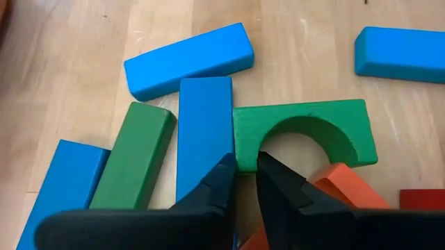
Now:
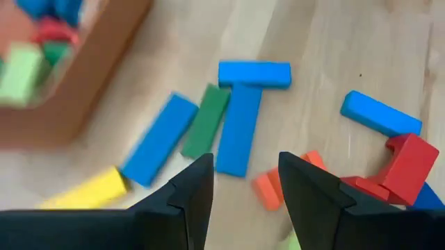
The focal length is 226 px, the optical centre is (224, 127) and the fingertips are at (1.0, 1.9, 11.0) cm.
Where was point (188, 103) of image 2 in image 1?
[91, 147]
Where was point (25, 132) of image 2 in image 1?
out of view
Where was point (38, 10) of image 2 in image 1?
out of view
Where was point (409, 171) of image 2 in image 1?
out of view
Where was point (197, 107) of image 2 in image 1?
[107, 149]
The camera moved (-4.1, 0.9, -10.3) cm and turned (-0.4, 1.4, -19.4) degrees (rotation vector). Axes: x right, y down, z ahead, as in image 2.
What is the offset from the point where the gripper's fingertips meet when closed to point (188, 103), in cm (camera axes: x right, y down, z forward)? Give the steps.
Match in image 1: (91, 147)
Lens distortion: small
Corrected for the turn = (91, 147) rotated by (0.4, -1.4, 19.4) degrees = (85, 99)
Shift in x = 85 − 188 = -103 px
Pixels from centre = 85 − 224 = -139 px
Depth = (focal length × move right − pixels from centre × move ahead) ÷ shift = (226 × (-4.1) − (-139) × (-10.3)) ÷ (-103) = (-926.6 − 1431.7) ÷ (-103) = -2358.3 ÷ (-103) = 22.9 cm
Right of the camera = (x − centre x) × depth ÷ focal length = (188 − 224) × 22.9 ÷ 226 = -3.6 cm
Down from the camera = (y − centre y) × depth ÷ focal length = (103 − 127) × 22.9 ÷ 226 = -2.4 cm
Offset = (right, down, depth) − fingertips = (-3.6, -2.4, 22.9) − (1.0, 1.9, 11.0) = (-4.6, -4.3, 11.9) cm
If I closed now, would that point be between the fingertips? no
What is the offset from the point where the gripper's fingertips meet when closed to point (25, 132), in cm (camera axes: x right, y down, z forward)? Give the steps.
Match in image 1: out of view, so can't triangulate
Estimated depth ≈ 17.2 cm
Right of the camera ≈ -15.4 cm
Down from the camera ≈ 0.4 cm
Offset = (right, down, depth) − fingertips = (-15.4, 0.4, 17.2) − (1.0, 1.9, 11.0) = (-16.4, -1.5, 6.2) cm
If I closed now, would that point be between the fingertips? no
